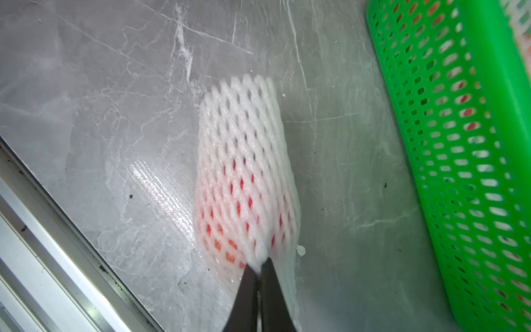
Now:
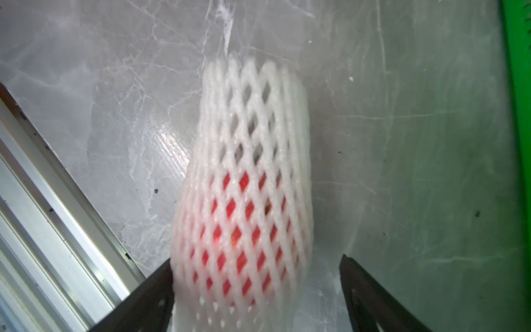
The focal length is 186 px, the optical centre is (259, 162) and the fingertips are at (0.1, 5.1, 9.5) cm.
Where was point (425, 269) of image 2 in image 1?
[357, 233]
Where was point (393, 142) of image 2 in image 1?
[319, 138]
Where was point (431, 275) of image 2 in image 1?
[362, 238]
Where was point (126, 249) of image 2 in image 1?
[102, 255]
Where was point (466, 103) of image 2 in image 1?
[364, 107]
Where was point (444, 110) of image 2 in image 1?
[350, 113]
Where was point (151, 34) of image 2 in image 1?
[126, 69]
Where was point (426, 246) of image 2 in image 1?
[355, 215]
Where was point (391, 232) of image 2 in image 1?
[327, 207]
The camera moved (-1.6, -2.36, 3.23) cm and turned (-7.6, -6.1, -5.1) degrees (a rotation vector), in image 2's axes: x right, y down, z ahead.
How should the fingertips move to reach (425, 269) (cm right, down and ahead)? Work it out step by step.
Same point in image 1: (357, 233)
Lens distortion: small
Without the rotation = (357, 233) rotated by (7.6, 6.1, 5.1) degrees = (373, 219)
Disparity in x = 373 - 425 = -52 px
Pixels from centre = 373 - 259 = 114 px
Depth = (focal length · move right - pixels from centre · move ahead) / disparity = (186 · (-1.6) - 114 · 3.23) / (-52) = (-297.6 - 368.22) / (-52) = -665.82 / (-52) = 12.8 cm
Right of the camera ≈ 11.4 cm
Down from the camera ≈ 6.9 cm
From the fingertips = (right, down, depth) - fingertips = (11.4, 6.9, 12.8) - (0.1, 5.1, 9.5) = (11.3, 1.8, 3.3) cm
If I closed now, would that point be between the fingertips? no
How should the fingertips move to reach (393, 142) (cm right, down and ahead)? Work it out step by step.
Same point in image 1: (319, 138)
Lens distortion: small
Without the rotation = (319, 138) rotated by (7.6, 6.1, 5.1) degrees = (347, 118)
Disparity in x = 347 - 393 = -46 px
Pixels from centre = 347 - 259 = 88 px
Depth = (focal length · move right - pixels from centre · move ahead) / disparity = (186 · (-1.6) - 88 · 3.23) / (-46) = (-297.6 - 284.24) / (-46) = -581.84 / (-46) = 12.6 cm
Right of the camera ≈ 9.0 cm
Down from the camera ≈ -1.2 cm
From the fingertips = (right, down, depth) - fingertips = (9.0, -1.2, 12.6) - (0.1, 5.1, 9.5) = (8.9, -6.3, 3.1) cm
If I closed now, would that point be between the fingertips? no
